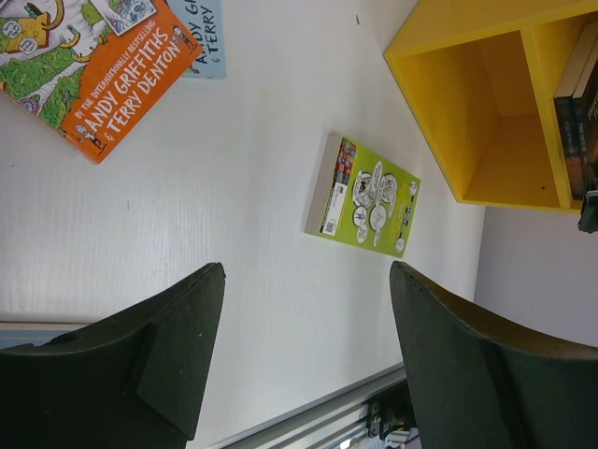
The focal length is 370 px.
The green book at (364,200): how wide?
13 centimetres
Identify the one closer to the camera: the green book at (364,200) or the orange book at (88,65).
the orange book
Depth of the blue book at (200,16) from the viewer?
33 centimetres
